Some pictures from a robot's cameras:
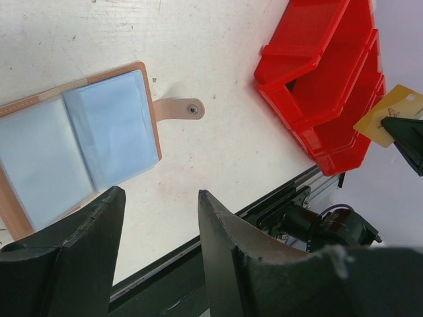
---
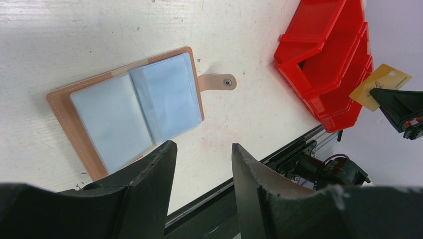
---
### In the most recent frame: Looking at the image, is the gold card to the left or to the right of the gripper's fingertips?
right

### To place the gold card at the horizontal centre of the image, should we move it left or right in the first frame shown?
left

